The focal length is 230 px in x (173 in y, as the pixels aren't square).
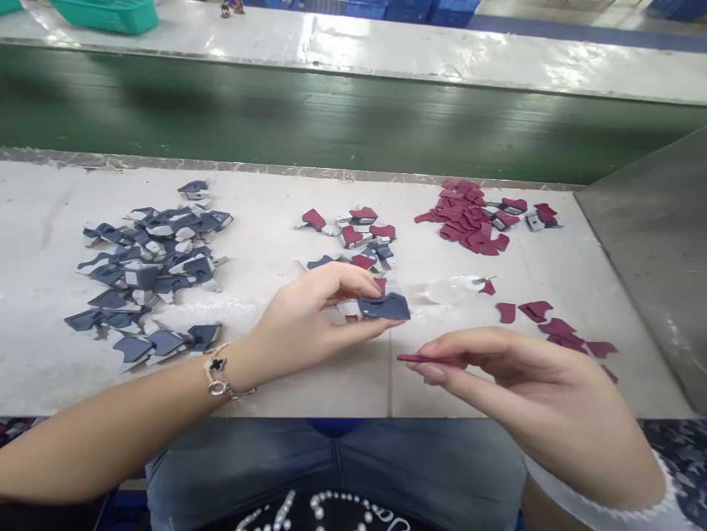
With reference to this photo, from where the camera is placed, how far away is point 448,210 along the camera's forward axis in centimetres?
36.7

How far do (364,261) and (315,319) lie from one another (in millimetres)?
142

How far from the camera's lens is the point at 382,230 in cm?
32.4

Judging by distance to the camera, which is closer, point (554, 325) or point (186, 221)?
point (186, 221)

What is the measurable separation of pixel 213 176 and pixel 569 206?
588mm

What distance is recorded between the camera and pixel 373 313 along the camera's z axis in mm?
179

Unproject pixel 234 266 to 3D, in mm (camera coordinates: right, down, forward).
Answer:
(-153, 2, 279)

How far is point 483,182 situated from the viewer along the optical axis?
41.9cm

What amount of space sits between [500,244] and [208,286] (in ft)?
1.334

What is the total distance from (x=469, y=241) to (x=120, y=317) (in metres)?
0.455

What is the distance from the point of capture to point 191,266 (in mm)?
238

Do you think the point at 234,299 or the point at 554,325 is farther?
the point at 554,325

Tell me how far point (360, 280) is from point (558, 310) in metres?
0.322

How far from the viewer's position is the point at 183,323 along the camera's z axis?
0.244m

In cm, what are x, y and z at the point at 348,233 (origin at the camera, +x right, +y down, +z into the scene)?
(-0.8, -5.8, 31.2)

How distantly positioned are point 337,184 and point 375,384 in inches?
14.08

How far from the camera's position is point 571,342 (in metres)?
0.325

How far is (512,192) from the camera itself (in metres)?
0.418

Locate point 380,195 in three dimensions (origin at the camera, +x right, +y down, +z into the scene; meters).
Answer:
(0.041, -0.147, 0.369)

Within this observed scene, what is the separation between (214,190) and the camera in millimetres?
318
